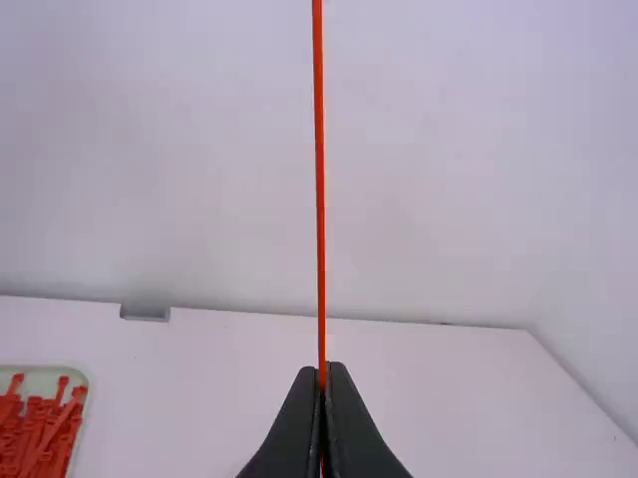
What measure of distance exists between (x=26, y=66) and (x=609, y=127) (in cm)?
83.8

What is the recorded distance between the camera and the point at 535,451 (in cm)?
57.8

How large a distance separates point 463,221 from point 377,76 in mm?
305

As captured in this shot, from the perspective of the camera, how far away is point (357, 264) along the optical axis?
663mm

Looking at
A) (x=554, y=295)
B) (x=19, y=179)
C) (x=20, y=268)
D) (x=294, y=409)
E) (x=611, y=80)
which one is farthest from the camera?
(x=554, y=295)

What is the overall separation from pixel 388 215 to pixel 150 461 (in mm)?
454

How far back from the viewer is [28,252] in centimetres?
49.5

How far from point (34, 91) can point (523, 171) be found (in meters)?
0.697

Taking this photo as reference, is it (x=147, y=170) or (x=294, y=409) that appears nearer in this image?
(x=294, y=409)

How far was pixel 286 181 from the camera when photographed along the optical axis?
54.8 cm

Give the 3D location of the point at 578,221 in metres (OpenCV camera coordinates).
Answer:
(0.510, -0.044, 0.764)

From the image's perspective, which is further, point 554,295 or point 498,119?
point 554,295

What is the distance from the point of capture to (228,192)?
1.743ft

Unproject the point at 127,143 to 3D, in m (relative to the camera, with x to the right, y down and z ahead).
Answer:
(-0.230, -0.119, 0.462)

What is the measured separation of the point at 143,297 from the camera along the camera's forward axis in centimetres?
57.8

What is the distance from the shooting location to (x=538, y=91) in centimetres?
58.7

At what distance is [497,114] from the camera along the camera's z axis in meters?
0.587
